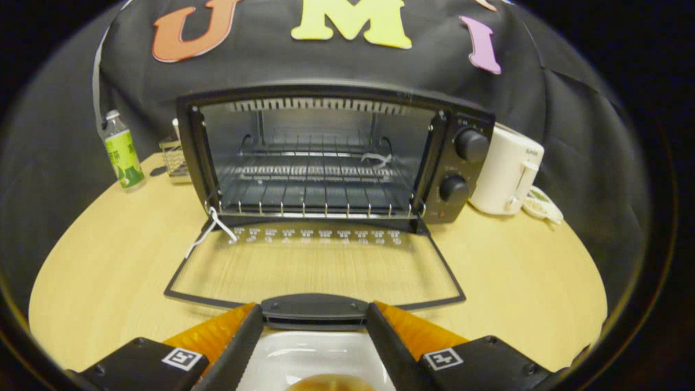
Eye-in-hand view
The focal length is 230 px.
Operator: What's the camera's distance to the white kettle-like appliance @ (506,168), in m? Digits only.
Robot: 0.277
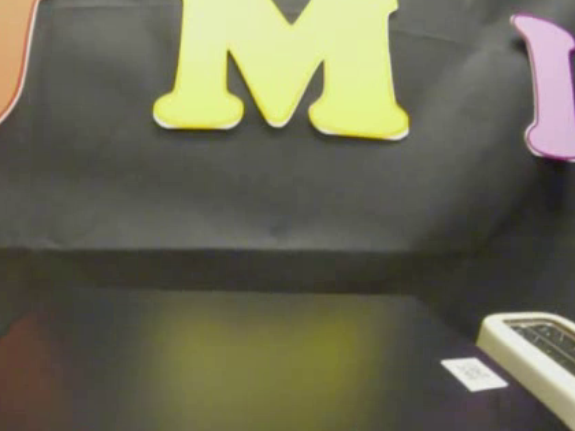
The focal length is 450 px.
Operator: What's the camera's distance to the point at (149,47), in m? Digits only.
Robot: 0.534
